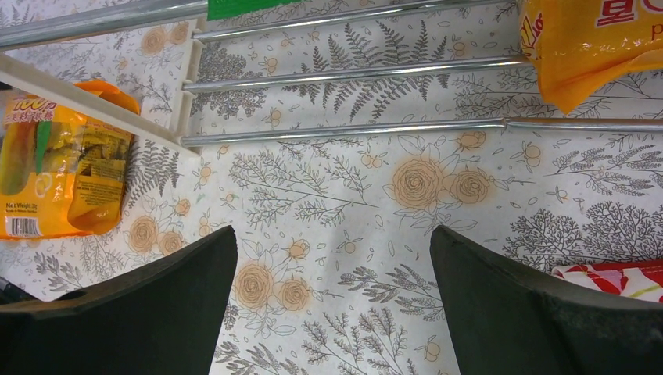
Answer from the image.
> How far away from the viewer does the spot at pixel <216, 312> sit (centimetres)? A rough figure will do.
It's 12 centimetres away.
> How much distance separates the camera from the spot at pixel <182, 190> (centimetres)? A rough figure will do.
35 centimetres or so.
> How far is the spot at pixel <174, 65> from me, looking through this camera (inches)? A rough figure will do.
About 15 inches from the camera.
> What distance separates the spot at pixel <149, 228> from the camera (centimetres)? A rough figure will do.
I'd say 36 centimetres.
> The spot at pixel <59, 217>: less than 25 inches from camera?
yes
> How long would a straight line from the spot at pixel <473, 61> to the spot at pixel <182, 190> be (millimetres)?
It's about 304 millimetres.
